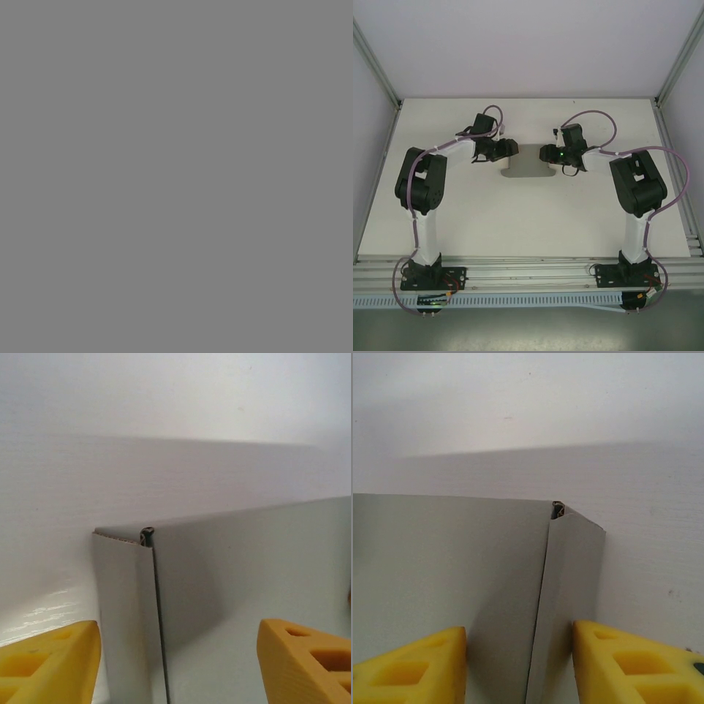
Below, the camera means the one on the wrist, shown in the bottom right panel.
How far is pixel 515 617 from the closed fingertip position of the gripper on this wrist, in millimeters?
13

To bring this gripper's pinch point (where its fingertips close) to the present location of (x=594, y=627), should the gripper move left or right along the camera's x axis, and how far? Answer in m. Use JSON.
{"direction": "right", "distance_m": 0.024}

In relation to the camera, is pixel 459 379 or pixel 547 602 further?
pixel 459 379

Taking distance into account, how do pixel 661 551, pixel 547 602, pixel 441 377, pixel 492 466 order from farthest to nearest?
pixel 441 377 → pixel 492 466 → pixel 661 551 → pixel 547 602

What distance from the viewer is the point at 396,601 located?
4.41 inches

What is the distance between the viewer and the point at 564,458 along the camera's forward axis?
0.13 metres

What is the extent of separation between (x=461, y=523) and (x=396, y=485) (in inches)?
4.66

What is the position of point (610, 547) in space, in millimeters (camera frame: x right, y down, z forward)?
(33, 8, 117)

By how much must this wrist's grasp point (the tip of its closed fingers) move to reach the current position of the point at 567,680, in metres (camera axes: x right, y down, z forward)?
(0.017, 0.014, 0.000)

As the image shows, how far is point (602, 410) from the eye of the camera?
12.7cm

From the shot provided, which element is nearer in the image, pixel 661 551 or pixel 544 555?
pixel 544 555

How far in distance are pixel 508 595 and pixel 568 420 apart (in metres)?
0.09

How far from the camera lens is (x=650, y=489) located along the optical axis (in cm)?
11.3

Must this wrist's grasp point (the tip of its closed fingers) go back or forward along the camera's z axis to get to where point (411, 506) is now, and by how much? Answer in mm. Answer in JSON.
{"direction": "forward", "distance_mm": 23}

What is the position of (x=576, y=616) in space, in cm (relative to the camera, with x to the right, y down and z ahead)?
(1.6, 2.9, 9.6)

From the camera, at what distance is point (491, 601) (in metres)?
0.09

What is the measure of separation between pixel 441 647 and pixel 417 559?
1.73 inches

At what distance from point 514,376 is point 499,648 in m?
0.14

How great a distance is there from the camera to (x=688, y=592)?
0.335 feet

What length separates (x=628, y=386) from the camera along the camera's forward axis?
4.84 inches

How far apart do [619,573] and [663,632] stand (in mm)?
25

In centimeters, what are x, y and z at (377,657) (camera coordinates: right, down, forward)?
(-3.9, 3.4, 7.1)

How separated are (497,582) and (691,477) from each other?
0.08 metres

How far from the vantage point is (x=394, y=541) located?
0.12m

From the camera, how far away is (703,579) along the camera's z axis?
3.96 inches

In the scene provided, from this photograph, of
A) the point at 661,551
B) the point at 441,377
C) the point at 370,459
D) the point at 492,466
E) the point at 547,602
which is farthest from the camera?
the point at 370,459
